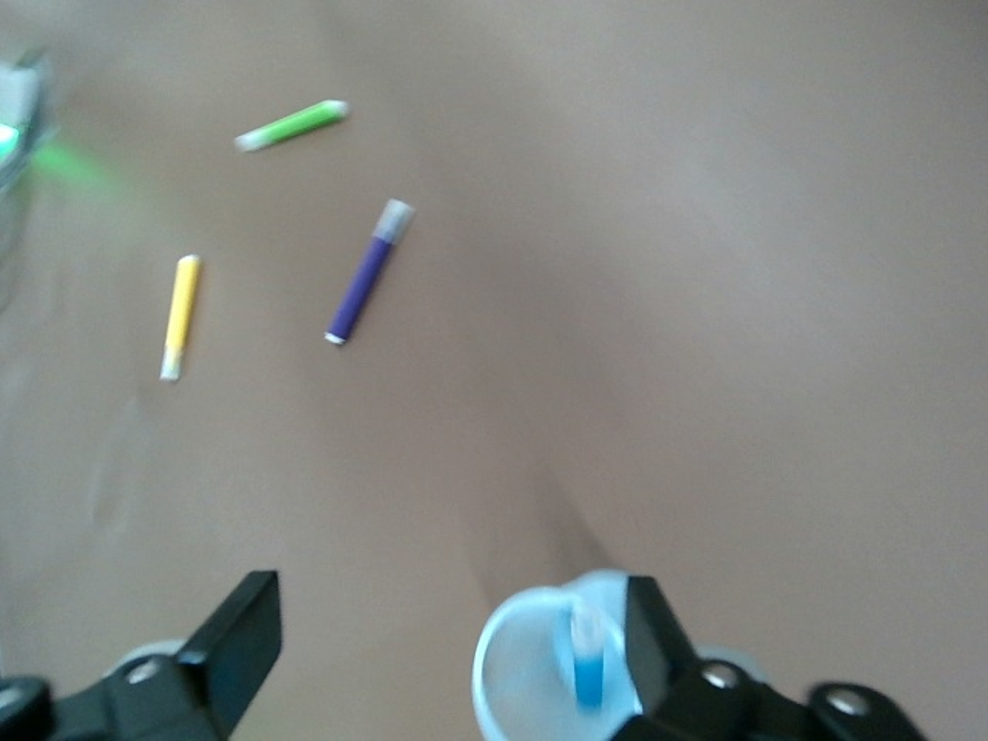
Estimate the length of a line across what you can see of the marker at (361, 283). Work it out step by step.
Real size ≈ 13.1 cm
Opposite edges: (333, 341), (402, 203)
Apparent size = √((402 − 333)² + (341 − 203)²) = 154 px
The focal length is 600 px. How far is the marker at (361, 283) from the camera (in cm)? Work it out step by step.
Distance from the camera = focal length × real size / apparent size = 600 × 13.1 / 154 = 51.0 cm
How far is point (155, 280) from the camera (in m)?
0.665
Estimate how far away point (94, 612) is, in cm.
63.4
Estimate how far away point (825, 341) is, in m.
0.336
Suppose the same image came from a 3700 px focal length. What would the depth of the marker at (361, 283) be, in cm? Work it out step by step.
Distance from the camera = focal length × real size / apparent size = 3700 × 13.1 / 154 = 314.7 cm
